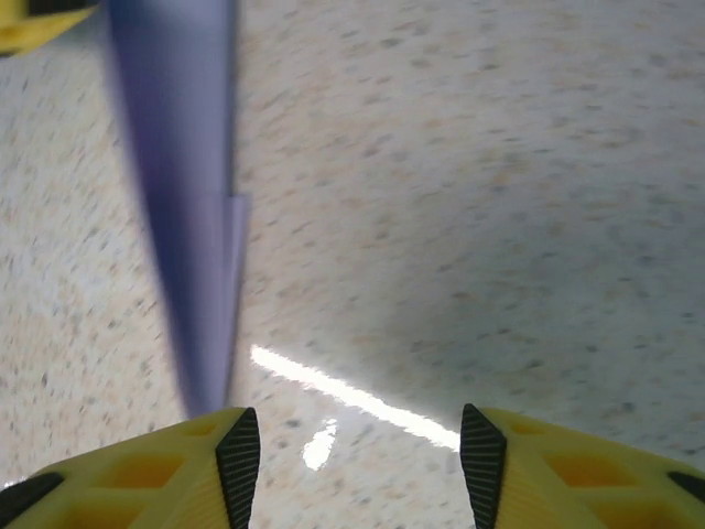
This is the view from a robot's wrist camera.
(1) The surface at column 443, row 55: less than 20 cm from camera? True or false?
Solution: True.
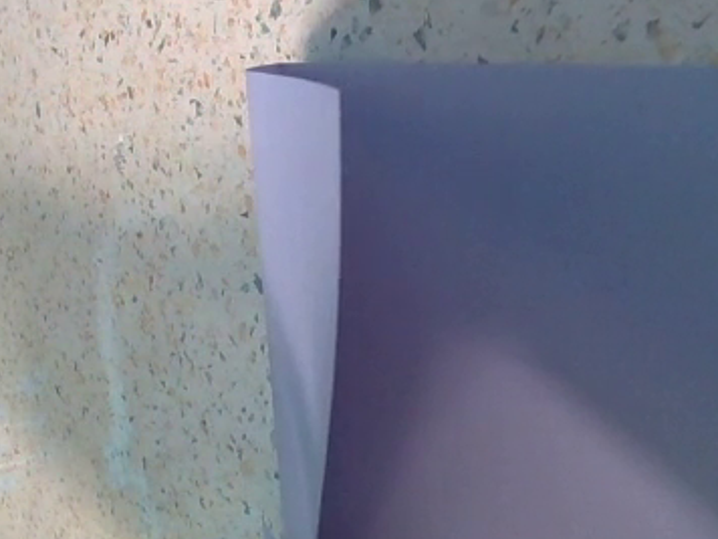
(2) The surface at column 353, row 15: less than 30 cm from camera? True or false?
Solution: True.
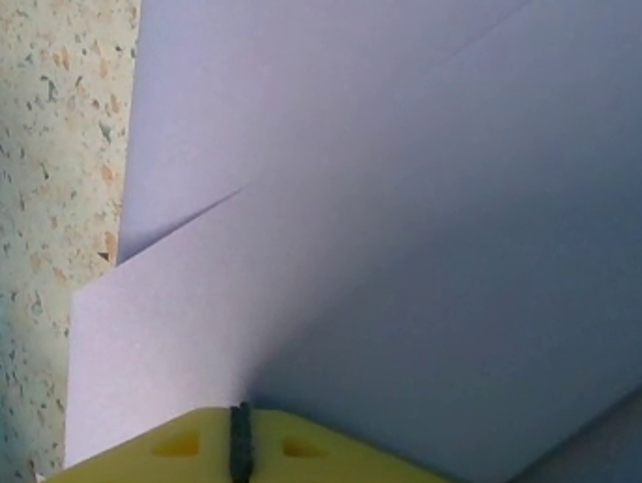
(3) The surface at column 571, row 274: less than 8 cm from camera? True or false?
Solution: True.
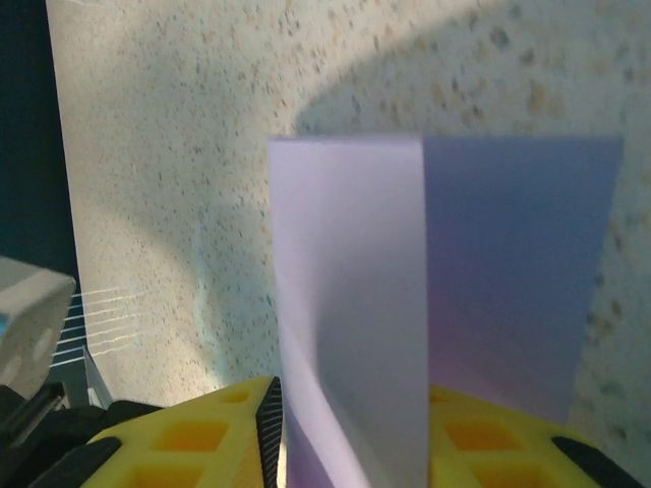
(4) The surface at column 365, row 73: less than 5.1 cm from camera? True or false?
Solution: False.
